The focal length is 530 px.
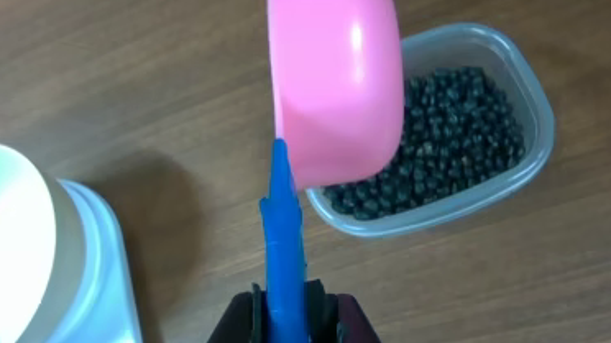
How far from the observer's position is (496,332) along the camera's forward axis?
1.214 feet

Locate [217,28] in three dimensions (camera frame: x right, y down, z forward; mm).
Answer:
(-82, -134, 488)

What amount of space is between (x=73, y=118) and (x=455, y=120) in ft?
1.16

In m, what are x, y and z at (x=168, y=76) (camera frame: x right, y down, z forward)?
(-0.128, -0.089, 0.489)

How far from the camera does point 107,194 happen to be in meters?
0.47

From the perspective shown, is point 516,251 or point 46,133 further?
point 46,133

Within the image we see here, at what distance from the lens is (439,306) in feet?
1.26

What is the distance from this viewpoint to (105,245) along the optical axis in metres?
0.43

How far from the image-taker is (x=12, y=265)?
43.5 cm

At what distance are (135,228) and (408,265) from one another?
230 mm

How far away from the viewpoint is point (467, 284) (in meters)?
0.38

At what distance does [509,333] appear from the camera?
36.8 cm

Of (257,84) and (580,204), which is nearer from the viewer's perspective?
(580,204)

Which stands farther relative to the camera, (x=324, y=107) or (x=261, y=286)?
(x=261, y=286)

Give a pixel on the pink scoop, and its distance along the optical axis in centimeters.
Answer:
(337, 45), 12.8 centimeters

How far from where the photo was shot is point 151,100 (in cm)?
48.6

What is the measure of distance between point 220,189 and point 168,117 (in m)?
0.09

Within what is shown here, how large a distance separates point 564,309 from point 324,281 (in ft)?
0.54
